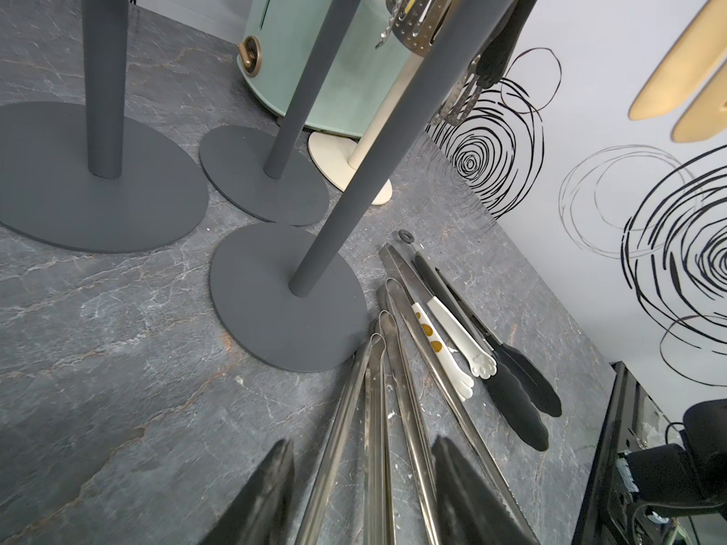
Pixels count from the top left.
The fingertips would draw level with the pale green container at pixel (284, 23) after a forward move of 34.4 cm.
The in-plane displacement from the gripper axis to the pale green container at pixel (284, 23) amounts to 8.3 cm left and 16.7 cm up.
